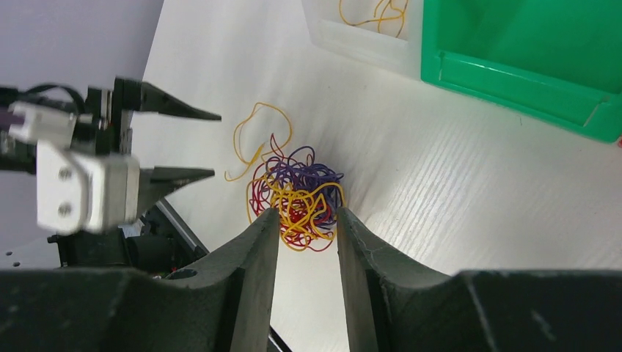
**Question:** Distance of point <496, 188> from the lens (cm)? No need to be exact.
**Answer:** 23cm.

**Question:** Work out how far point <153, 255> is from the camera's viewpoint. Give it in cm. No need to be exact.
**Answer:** 45cm.

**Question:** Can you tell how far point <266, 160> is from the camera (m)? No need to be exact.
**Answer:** 0.38m.

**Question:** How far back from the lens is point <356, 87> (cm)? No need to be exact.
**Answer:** 31cm.

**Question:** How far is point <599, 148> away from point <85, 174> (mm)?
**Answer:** 299mm.

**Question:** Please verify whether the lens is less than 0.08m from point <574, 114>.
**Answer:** No.

